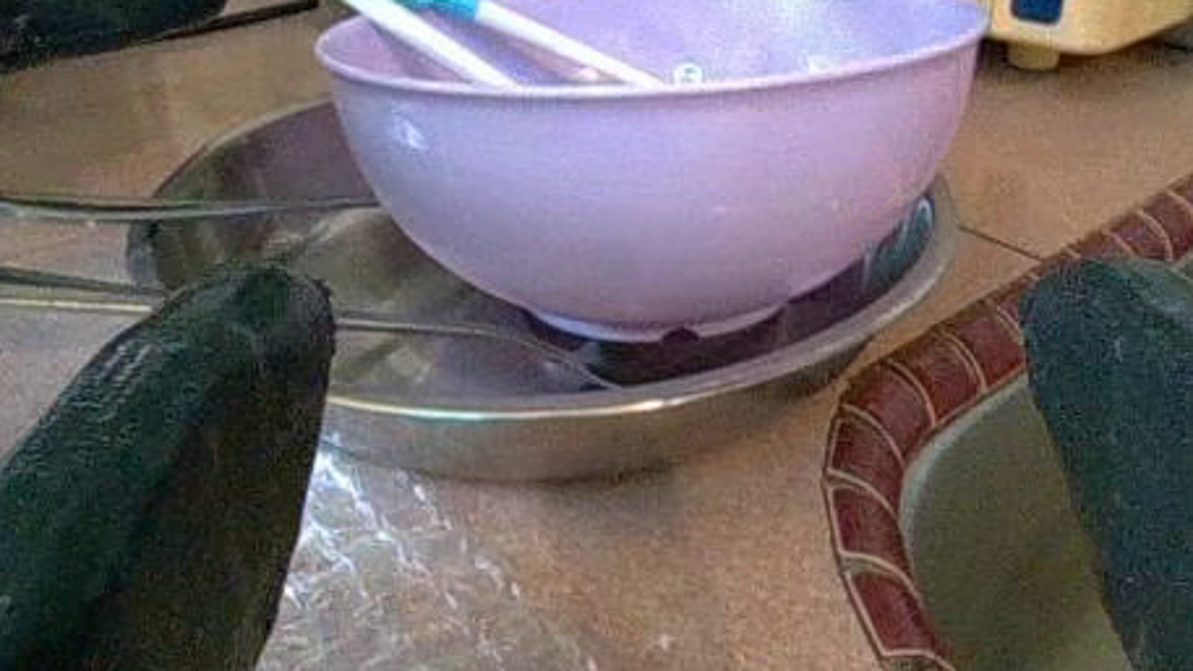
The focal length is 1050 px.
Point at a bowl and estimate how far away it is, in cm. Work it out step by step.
Pixel: (627, 212)
Edge pixels: (366, 178), (954, 132)
Size in the image = sqrt((954 - 366)^2 + (178 - 132)^2) = 590 px
True size: about 11.6 cm
Distance = focal length * true size / size in the image = 1050 * 11.6 / 590 = 20.6 cm
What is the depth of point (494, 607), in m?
0.17
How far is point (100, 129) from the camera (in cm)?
38.3
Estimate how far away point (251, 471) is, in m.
0.08
